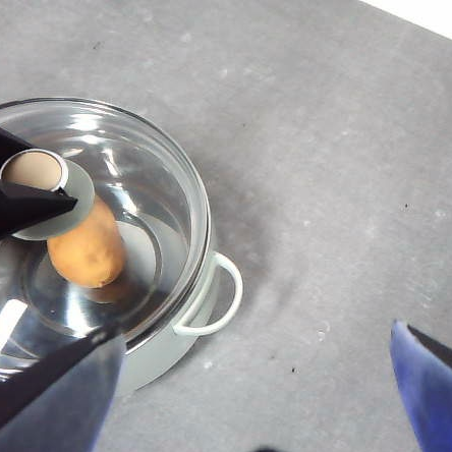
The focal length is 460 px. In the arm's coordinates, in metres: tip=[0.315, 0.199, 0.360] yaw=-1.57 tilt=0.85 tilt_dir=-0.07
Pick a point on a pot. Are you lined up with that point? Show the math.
Pot: at (170, 346)
Going straight down, the gripper lands at: (224, 433)
Error right in the image ≈ -0.050 m
Error up in the image ≈ 0.058 m
Image right, in the arm's axes = (cos(yaw), sin(yaw)) = (cos(-1.57), sin(-1.57)) = (0.001, -1.000)
Image up, in the arm's axes = (-sin(yaw), cos(yaw)) = (1.000, 0.001)
Move = error right * image right + error up * image up = -0.050 * (0.001, -1.000) + 0.058 * (1.000, 0.001) = (0.058, 0.050) m
New position = tip + move = (0.315, 0.199) + (0.058, 0.050) = (0.373, 0.249) m
Distance to move = sqrt(0.058^2 + 0.050^2) = 0.077 m
Lined up (within 0.02 m)? 0.077 >= 0.02, so no
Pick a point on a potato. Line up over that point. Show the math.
Potato: at (87, 248)
Going straight down, the gripper lands at: (224, 433)
Error right in the image ≈ -0.127 m
Error up in the image ≈ 0.136 m
Image right, in the arm's axes = (cos(yaw), sin(yaw)) = (cos(-1.57), sin(-1.57)) = (0.001, -1.000)
Image up, in the arm's axes = (-sin(yaw), cos(yaw)) = (1.000, 0.001)
Move = error right * image right + error up * image up = -0.127 * (0.001, -1.000) + 0.136 * (1.000, 0.001) = (0.136, 0.127) m
New position = tip + move = (0.315, 0.199) + (0.136, 0.127) = (0.451, 0.326) m
Distance to move = sqrt(0.136^2 + 0.127^2) = 0.186 m
Lined up to begin with (within 0.02 m)? 0.186 >= 0.02, so no
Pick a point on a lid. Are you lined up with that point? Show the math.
Lid: at (139, 193)
Going straight down, the gripper lands at: (224, 433)
Error right in the image ≈ -0.095 m
Error up in the image ≈ 0.210 m
Image right, in the arm's axes = (cos(yaw), sin(yaw)) = (cos(-1.57), sin(-1.57)) = (0.001, -1.000)
Image up, in the arm's axes = (-sin(yaw), cos(yaw)) = (1.000, 0.001)
Move = error right * image right + error up * image up = -0.095 * (0.001, -1.000) + 0.210 * (1.000, 0.001) = (0.210, 0.095) m
New position = tip + move = (0.315, 0.199) + (0.210, 0.095) = (0.525, 0.294) m
Distance to move = sqrt(0.210^2 + 0.095^2) = 0.230 m
Lined up (within 0.02 m)? 0.230 >= 0.02, so no
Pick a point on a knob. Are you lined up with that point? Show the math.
Knob: at (35, 172)
Going straight down, the gripper lands at: (224, 433)
Error right in the image ≈ -0.144 m
Error up in the image ≈ 0.150 m
Image right, in the arm's axes = (cos(yaw), sin(yaw)) = (cos(-1.57), sin(-1.57)) = (0.001, -1.000)
Image up, in the arm's axes = (-sin(yaw), cos(yaw)) = (1.000, 0.001)
Move = error right * image right + error up * image up = -0.144 * (0.001, -1.000) + 0.150 * (1.000, 0.001) = (0.150, 0.144) m
New position = tip + move = (0.315, 0.199) + (0.150, 0.144) = (0.465, 0.343) m
Distance to move = sqrt(0.150^2 + 0.144^2) = 0.208 m
Lined up (within 0.02 m)? 0.208 >= 0.02, so no
